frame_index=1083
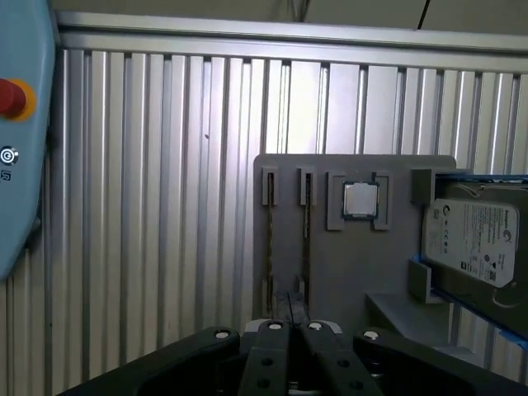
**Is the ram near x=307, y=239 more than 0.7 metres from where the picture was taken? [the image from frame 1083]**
No

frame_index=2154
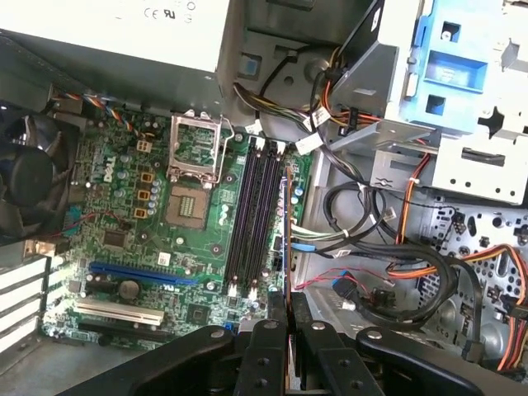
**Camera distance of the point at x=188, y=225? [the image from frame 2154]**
Roughly 0.336 metres

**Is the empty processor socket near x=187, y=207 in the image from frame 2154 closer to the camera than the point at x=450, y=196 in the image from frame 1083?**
No

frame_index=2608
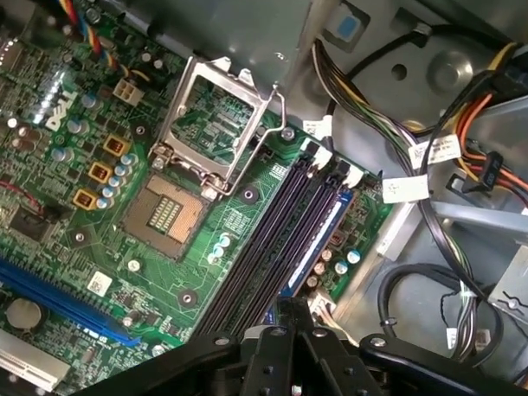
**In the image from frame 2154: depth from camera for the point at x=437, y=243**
Roughly 0.346 metres

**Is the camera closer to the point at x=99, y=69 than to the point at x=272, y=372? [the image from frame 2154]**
No

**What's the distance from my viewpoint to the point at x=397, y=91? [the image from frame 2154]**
Roughly 0.195 metres

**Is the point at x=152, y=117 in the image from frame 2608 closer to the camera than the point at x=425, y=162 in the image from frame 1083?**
Yes

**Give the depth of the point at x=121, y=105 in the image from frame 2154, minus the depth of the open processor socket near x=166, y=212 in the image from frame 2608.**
0.127 metres

